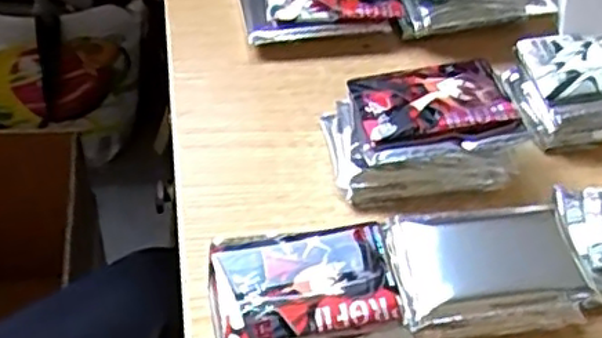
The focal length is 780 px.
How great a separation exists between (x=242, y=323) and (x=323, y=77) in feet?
0.58

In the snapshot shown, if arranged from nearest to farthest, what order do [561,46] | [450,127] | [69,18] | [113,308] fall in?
[450,127] → [561,46] → [113,308] → [69,18]

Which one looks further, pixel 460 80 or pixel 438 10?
pixel 438 10

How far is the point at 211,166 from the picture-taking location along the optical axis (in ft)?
1.39

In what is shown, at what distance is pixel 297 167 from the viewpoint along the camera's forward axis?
0.43 metres

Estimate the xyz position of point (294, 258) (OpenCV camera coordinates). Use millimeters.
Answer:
(-3, 43, 371)

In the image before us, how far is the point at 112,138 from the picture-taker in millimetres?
1139

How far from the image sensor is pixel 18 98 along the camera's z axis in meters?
1.02

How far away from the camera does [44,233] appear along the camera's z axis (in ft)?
3.04

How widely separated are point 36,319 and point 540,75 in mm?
369

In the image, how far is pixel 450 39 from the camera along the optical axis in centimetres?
49.7

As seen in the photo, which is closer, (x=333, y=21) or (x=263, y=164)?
(x=263, y=164)

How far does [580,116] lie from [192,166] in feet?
0.72

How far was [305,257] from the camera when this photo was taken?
0.37 metres

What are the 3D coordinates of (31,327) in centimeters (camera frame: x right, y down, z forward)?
(-18.6, 10.9, 53.4)

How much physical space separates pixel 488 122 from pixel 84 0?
0.66 metres

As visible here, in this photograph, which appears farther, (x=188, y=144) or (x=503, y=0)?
(x=503, y=0)

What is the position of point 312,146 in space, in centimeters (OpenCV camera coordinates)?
(0.7, -1.2, 44.1)

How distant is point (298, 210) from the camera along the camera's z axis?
16.36 inches

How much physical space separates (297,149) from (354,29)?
0.09 metres

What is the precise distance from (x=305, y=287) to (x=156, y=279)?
221mm

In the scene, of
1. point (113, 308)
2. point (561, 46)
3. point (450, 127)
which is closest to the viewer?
point (450, 127)

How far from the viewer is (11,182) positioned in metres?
0.87
